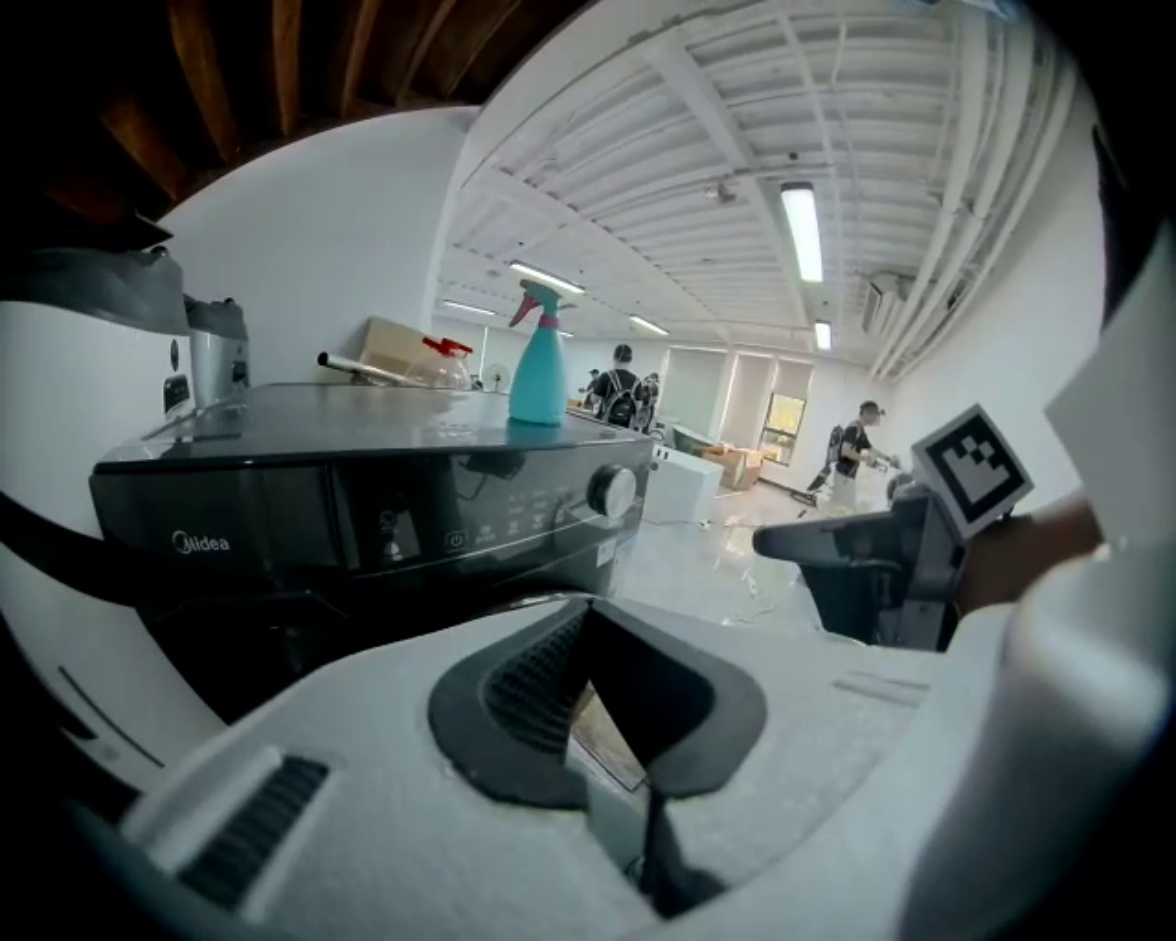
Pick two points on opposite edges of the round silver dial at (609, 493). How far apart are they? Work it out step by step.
Real size ~ 6.1 cm
Endpoints: (601, 515), (620, 467)
Size in the image = sqrt((620 - 601)**2 + (515 - 467)**2) = 52 px
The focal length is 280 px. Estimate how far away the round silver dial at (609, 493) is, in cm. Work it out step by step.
Depth = focal length * real size / size in the image = 280 * 6.1 / 52 = 32.8 cm
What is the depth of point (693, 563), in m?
2.11
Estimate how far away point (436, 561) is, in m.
0.20
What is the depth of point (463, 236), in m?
2.73
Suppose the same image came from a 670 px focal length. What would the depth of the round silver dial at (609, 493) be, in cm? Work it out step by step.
Depth = focal length * real size / size in the image = 670 * 6.1 / 52 = 78.6 cm
